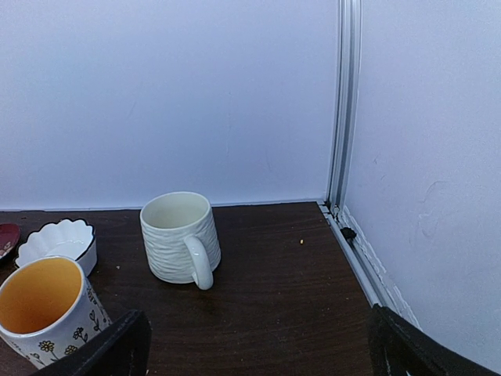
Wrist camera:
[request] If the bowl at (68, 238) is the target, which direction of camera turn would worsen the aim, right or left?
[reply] right
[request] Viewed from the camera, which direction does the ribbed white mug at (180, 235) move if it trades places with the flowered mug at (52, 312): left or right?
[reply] left
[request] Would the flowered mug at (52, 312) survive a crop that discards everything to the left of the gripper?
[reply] no
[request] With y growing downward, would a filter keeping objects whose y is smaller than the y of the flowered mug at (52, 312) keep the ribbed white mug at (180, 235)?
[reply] yes
